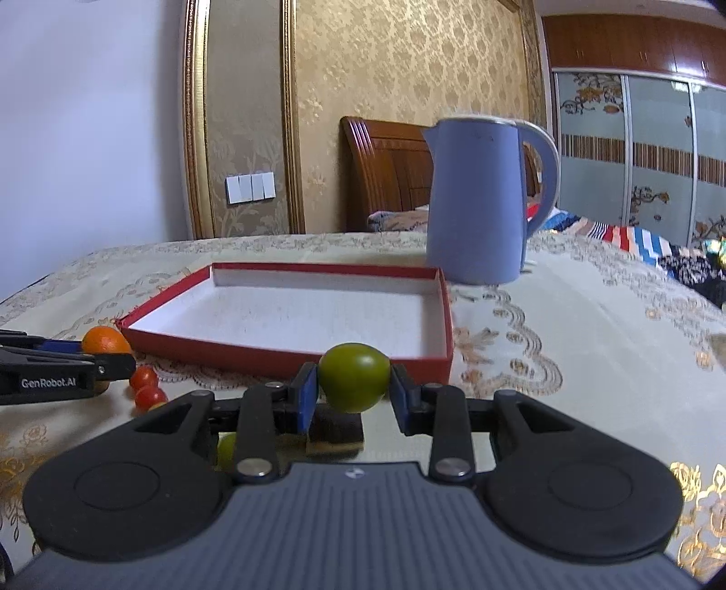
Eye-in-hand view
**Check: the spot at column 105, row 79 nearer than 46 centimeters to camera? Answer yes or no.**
no

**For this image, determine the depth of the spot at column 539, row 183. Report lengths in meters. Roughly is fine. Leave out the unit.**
2.33

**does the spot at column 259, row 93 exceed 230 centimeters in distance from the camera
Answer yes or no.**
no

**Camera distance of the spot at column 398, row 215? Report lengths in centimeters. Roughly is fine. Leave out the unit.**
126

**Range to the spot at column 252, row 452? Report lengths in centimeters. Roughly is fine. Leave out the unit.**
6

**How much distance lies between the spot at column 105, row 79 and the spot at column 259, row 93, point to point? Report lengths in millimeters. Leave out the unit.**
550

